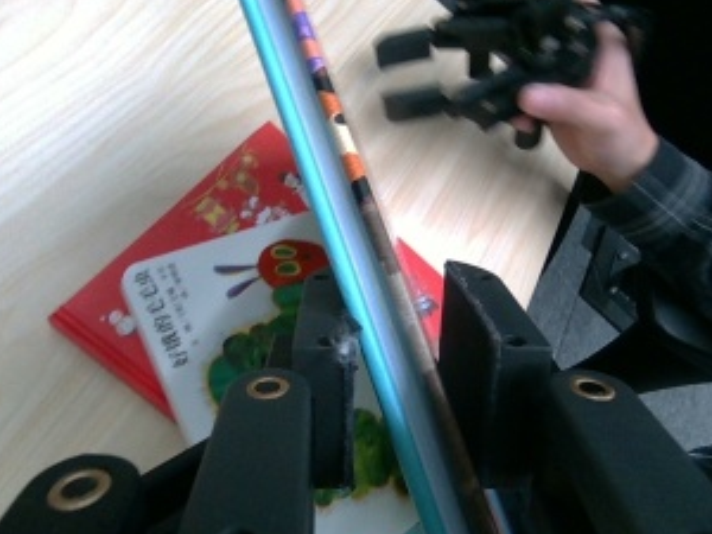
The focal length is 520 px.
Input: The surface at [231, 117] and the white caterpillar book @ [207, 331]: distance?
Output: Roughly 15.2 centimetres in a straight line.
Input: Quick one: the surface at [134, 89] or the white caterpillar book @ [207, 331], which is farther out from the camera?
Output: The surface at [134, 89] sits farther back.
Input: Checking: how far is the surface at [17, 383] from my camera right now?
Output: 23.1 centimetres, roughly.
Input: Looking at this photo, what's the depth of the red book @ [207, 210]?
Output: Close to 29.1 centimetres.
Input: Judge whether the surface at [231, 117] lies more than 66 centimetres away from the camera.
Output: No.
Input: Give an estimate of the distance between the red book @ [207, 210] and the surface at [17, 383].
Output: Roughly 12.5 centimetres in a straight line.
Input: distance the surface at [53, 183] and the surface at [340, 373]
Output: Around 25.4 centimetres.
